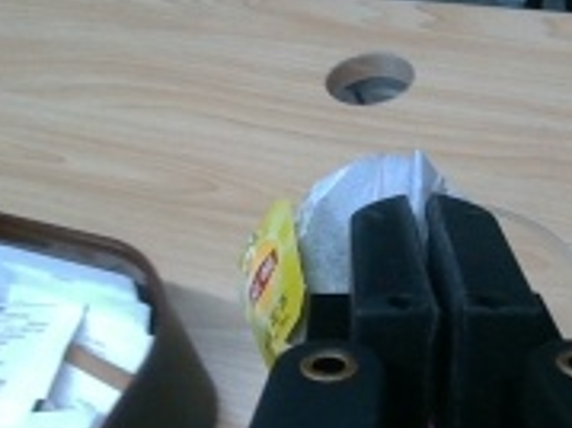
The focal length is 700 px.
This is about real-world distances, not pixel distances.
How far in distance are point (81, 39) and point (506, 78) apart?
0.943ft

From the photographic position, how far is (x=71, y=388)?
0.809 feet

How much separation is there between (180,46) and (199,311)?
22.2cm

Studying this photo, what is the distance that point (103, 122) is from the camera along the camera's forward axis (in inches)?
16.18

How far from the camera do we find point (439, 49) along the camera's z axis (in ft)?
1.30

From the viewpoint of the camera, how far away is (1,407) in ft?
0.79

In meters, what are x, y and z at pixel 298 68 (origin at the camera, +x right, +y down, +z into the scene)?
(0.009, -0.085, 0.410)

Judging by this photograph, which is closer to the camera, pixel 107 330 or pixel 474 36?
pixel 107 330

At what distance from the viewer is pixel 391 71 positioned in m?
0.40

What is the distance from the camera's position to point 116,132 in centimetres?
40.1

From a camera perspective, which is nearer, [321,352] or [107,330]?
[321,352]

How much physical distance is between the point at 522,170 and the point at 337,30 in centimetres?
17.0

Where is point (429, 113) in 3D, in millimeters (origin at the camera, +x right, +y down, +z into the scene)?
(75, -52, 357)

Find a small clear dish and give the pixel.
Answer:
(564, 266)

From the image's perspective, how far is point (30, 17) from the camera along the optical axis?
529 mm

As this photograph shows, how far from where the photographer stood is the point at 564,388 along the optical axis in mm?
66

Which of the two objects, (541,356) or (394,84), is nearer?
(541,356)

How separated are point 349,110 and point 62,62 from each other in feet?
0.69
